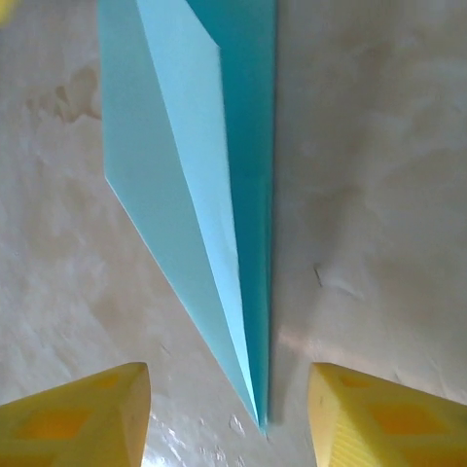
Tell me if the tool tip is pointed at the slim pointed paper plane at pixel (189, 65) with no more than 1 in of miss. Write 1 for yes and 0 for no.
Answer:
0
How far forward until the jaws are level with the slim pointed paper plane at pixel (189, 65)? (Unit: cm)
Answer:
Around 9.0 cm forward.
